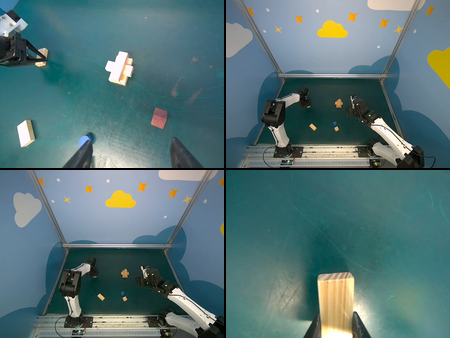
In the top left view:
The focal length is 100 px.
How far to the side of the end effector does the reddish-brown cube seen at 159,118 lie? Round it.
Roughly 8 cm to the right.
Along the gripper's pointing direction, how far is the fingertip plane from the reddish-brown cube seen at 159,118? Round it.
12 cm in the pointing direction.
